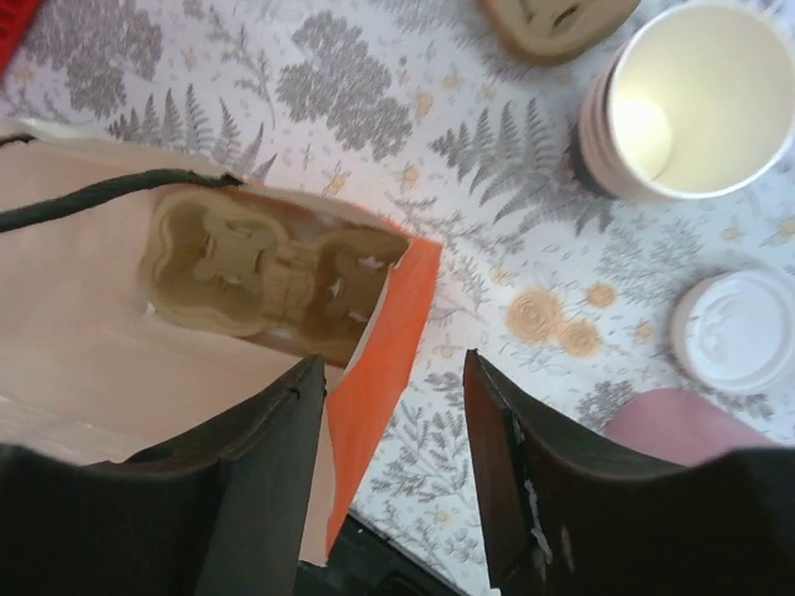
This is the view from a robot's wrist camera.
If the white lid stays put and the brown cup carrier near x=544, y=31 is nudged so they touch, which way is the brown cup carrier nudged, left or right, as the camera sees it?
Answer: Right.
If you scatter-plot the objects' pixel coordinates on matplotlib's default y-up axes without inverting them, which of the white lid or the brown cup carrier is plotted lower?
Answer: The brown cup carrier.
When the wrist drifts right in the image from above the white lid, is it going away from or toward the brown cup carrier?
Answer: Away from.
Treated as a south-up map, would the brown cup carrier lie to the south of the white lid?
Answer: Yes.
